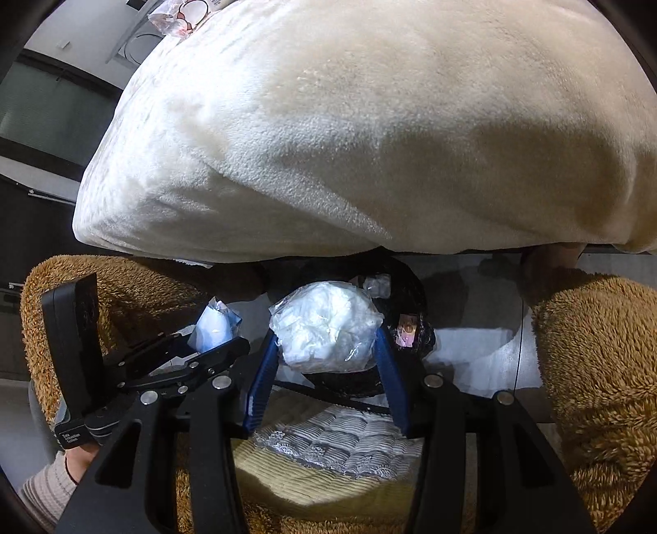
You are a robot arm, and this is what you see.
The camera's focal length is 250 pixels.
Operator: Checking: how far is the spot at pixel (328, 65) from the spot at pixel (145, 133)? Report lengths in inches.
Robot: Around 5.9 in.
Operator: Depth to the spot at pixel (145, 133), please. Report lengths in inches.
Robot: Around 5.1 in.
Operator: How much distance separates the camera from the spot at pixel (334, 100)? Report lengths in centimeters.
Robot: Around 7.5 cm.
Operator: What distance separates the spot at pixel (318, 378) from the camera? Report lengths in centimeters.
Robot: Around 39.9 cm.
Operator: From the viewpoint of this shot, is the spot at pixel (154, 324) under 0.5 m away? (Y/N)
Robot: Y.
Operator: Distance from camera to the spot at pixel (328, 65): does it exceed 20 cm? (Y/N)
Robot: N.
